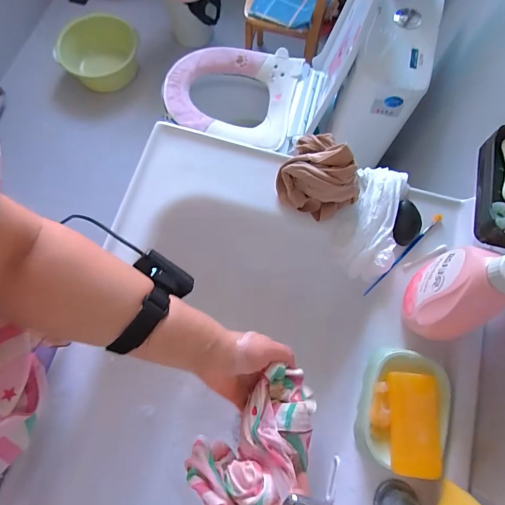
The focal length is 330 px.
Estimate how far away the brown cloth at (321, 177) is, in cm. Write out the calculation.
Opposite edges: (317, 134), (318, 221)
Real size ≈ 11.7 cm
Size in the image = √((318 − 317)² + (221 − 134)²) = 87 px
Distance = focal length × real size / size in the image = 330 × 11.7 / 87 = 44.4 cm
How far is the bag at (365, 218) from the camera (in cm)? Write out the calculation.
Opposite edges: (378, 167), (358, 278)
Real size ≈ 15.8 cm
Size in the image = √((378 − 358)² + (278 − 167)²) = 113 px
Distance = focal length × real size / size in the image = 330 × 15.8 / 113 = 46.1 cm
